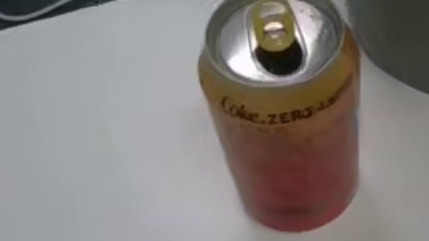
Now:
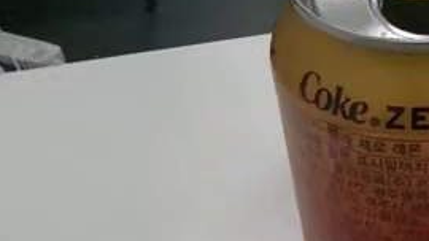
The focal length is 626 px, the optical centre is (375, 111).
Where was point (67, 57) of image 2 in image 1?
out of view
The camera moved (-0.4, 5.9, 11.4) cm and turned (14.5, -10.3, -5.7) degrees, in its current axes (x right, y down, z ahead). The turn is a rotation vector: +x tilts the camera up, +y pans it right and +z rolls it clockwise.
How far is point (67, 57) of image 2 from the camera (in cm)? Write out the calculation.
In image 1: out of view, so can't triangulate
Depth: about 158.4 cm
